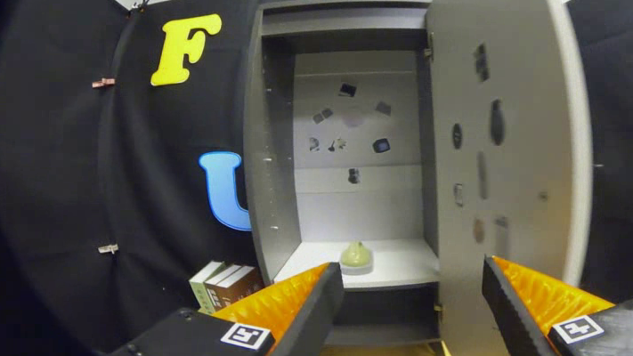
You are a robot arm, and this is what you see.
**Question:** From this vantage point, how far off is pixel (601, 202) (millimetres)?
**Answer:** 674

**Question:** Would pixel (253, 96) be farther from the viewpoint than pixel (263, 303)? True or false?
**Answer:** true

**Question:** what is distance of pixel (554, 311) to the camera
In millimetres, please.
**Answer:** 71

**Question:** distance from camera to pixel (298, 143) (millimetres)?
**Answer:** 789

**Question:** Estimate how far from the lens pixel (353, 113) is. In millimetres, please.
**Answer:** 759

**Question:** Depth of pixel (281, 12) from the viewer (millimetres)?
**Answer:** 527

